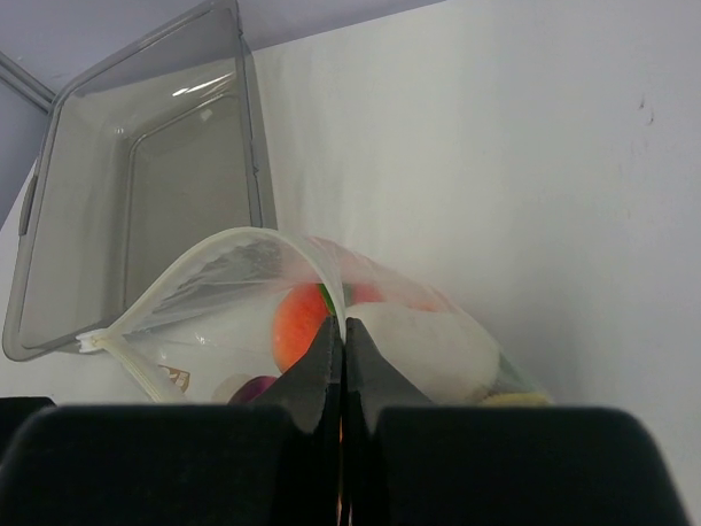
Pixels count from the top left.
what depth is the surface at 465,99 at
Answer in meters.
0.469 m.
what depth is the surface at 495,33 at
Answer in meters.
0.493 m.
what depth is the surface at 332,391 at
Answer in meters.
0.089 m.
what depth is the surface at 631,153 at
Answer in meters.
0.379 m.
what depth is the surface at 170,29 at
Answer in meters.
0.585 m.
what depth is the surface at 107,214 at
Answer in meters.
0.599 m.
At what distance from the camera does the surface at 197,164 appear, in meters?
0.586 m.
I need the actual distance from the surface at 631,153 to the surface at 170,29, not the on-screen one. Answer in meters.
0.558 m.
